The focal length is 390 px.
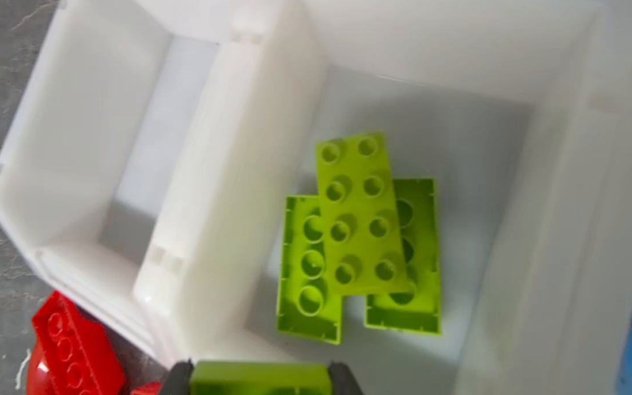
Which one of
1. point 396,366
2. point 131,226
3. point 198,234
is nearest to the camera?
point 198,234

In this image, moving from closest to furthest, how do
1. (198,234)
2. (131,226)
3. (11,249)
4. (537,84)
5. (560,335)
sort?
(560,335) → (198,234) → (537,84) → (131,226) → (11,249)

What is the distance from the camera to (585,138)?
115 mm

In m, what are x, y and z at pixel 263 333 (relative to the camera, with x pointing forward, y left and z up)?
(0.206, 0.029, -0.066)

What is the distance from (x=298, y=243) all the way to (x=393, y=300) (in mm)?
49

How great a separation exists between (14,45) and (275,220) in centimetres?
30.5

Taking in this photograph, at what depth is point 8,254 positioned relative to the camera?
0.892 ft

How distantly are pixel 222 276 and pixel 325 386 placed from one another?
10.0 centimetres

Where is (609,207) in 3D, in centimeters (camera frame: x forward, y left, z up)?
(11.1, -7.3, -0.2)

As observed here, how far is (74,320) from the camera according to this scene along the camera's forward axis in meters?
0.22

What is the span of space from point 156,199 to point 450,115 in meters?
0.18

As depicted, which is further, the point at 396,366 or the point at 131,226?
the point at 131,226

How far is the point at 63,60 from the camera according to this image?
0.606 feet

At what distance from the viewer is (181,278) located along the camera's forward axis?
14.0cm

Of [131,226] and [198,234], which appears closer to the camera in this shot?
[198,234]

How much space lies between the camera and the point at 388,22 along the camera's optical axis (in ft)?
0.51

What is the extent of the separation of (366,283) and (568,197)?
72 millimetres

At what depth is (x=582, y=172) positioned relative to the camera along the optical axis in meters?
0.11

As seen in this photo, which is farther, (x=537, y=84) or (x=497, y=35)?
(x=537, y=84)

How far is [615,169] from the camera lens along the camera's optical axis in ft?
0.36

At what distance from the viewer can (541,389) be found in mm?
109

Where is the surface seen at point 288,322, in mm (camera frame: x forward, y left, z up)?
(190, 15, -55)

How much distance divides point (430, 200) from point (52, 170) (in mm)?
199
